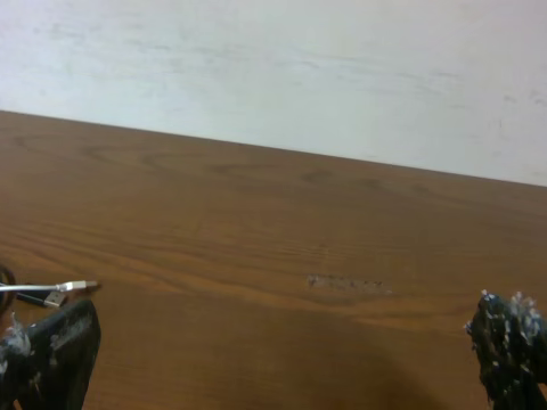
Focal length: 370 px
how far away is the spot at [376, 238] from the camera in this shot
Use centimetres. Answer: 42.7 cm
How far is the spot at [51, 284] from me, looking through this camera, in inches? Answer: 12.9 in
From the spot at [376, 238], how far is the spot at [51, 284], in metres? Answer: 0.332 m
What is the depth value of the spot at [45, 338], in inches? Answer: 3.0 in
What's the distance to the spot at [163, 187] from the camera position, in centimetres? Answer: 48.6 cm
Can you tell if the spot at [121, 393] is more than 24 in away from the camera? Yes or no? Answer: no
